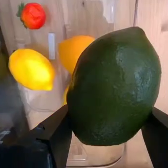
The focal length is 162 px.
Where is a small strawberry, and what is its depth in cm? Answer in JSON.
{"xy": [32, 14], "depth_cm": 19.5}
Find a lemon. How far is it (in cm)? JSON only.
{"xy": [31, 69], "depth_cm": 20.7}
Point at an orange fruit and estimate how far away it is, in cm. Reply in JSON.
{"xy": [73, 49], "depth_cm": 20.5}
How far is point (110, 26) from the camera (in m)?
0.234
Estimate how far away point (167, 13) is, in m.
0.228
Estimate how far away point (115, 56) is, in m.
0.075
